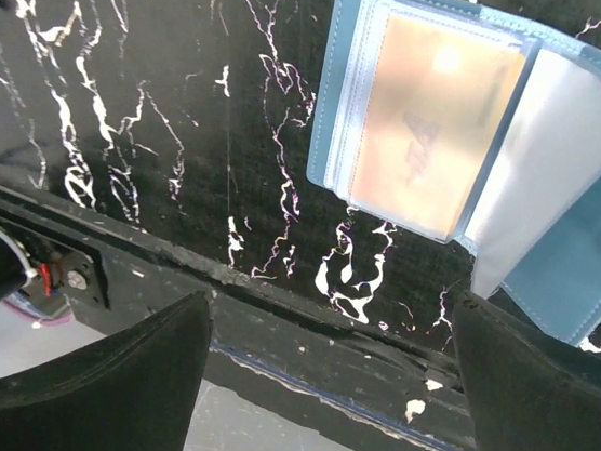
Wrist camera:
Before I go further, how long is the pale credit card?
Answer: around 0.087 m
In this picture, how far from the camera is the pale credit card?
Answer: around 0.183 m
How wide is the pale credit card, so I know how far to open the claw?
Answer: around 0.053 m
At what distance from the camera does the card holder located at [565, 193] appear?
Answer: around 0.157 m
